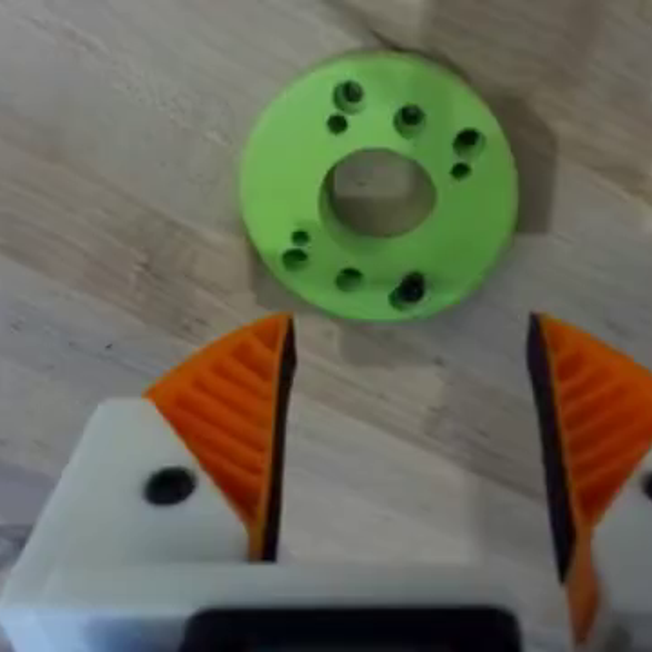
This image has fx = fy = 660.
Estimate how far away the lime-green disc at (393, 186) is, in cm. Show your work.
True span ≈ 8.7 cm
Edges: (241, 186), (515, 186)
Apparent span = 515 − 241 = 274 px
Distance from the camera = focal length × true span ÷ apparent span = 660 × 8.7 ÷ 274 = 21.0 cm
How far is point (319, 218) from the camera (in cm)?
21.4
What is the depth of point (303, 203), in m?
0.211
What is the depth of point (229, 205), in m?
0.233
